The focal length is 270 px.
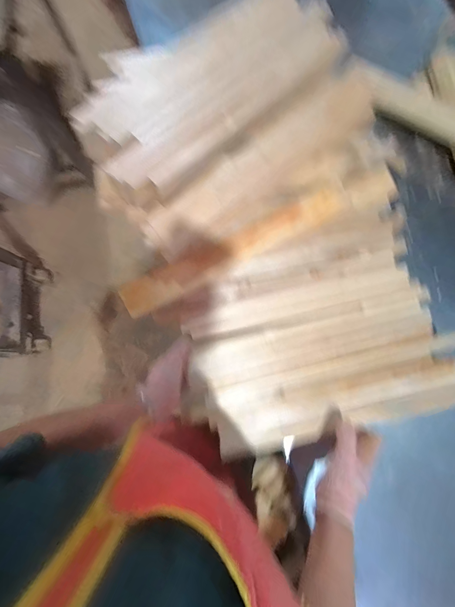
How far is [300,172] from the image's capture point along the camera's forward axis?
54.3 centimetres

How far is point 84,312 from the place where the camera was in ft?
4.56

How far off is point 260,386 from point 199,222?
32.9 cm

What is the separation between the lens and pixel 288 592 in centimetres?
24.7

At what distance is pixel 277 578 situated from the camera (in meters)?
0.25

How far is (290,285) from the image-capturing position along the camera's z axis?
57.1 cm

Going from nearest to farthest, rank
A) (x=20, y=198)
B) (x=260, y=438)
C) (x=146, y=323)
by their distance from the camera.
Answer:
1. (x=260, y=438)
2. (x=146, y=323)
3. (x=20, y=198)

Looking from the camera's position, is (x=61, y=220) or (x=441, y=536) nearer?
(x=441, y=536)

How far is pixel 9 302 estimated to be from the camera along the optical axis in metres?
1.17

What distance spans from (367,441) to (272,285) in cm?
35.0

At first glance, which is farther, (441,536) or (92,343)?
(92,343)

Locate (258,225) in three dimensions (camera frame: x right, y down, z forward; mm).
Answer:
(60, -151, 529)

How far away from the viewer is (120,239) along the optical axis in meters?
1.41

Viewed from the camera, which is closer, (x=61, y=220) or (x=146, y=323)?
(x=146, y=323)

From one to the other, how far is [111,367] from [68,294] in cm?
47.0

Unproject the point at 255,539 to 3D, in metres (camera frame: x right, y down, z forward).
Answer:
(0.028, 0.238, 0.275)

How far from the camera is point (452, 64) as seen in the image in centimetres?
72.3

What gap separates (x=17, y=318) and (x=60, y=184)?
71.3 cm

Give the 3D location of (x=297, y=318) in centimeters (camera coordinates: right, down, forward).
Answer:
(14.3, 3.0, 55.1)

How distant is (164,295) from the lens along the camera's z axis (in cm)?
53.0

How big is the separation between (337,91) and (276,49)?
0.14 metres

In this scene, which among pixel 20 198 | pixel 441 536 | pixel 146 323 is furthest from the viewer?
pixel 20 198

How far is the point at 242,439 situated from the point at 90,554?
364mm
